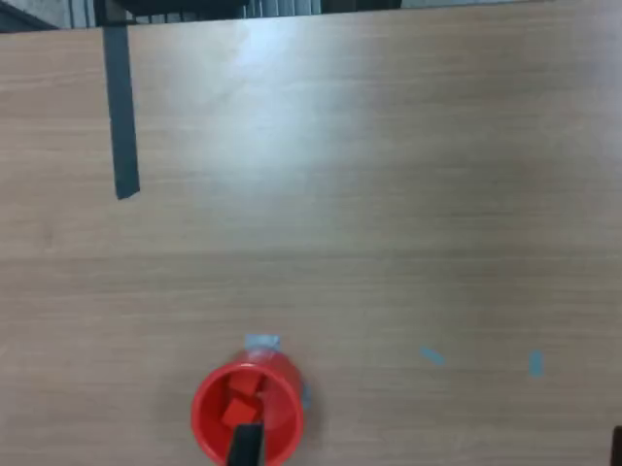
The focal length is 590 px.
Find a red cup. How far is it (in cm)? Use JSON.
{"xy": [256, 387], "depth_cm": 56.3}
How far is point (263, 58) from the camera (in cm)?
53.9
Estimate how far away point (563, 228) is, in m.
0.53
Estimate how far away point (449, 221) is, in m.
0.54
